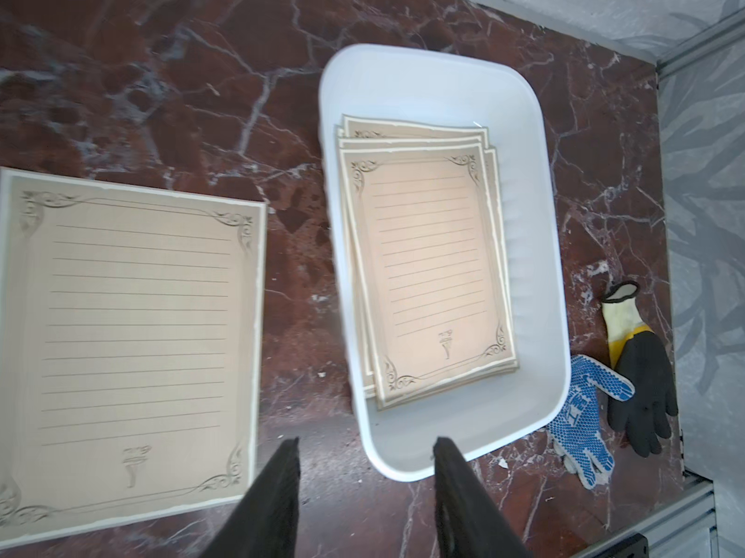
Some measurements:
> Is it more than 0.2 metres in a straight line from the gripper's fingertips to the white storage box at pixel (x=380, y=82)?
Yes
> Across the image, toward the tan stationery paper at pixel (x=116, y=431), which way does the white storage box at pixel (x=380, y=82) need to go? Left or right?
Left
> Vertical direction only, in the image: which way is the white storage box at pixel (x=380, y=82) from the tan stationery paper at pixel (x=116, y=431), up or down?
Up
> Will the fingertips go beyond the tan stationery paper at pixel (x=116, y=431) if the gripper is pushed forward 0.2 metres?
Yes
